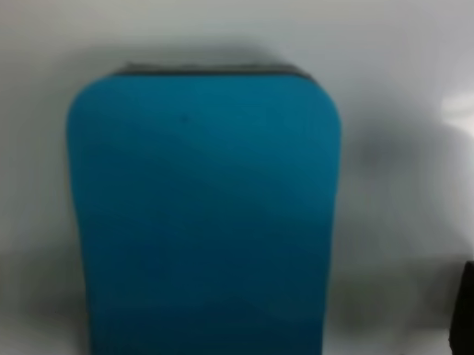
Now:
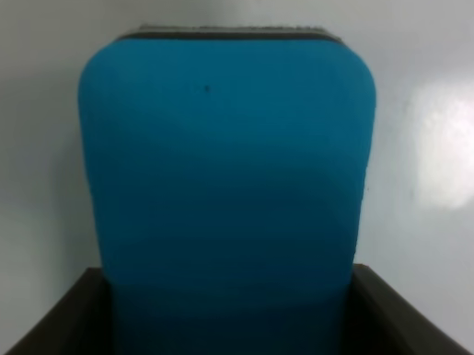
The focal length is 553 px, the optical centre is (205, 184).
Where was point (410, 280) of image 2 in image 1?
out of view
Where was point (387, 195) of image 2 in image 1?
out of view
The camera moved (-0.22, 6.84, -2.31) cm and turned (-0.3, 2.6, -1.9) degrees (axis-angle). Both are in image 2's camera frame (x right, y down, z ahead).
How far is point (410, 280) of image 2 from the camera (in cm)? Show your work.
In image 1: out of view, so can't triangulate
Depth ≈ 19.2 cm
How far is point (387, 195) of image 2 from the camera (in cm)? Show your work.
In image 1: out of view, so can't triangulate
Depth ≈ 18.5 cm
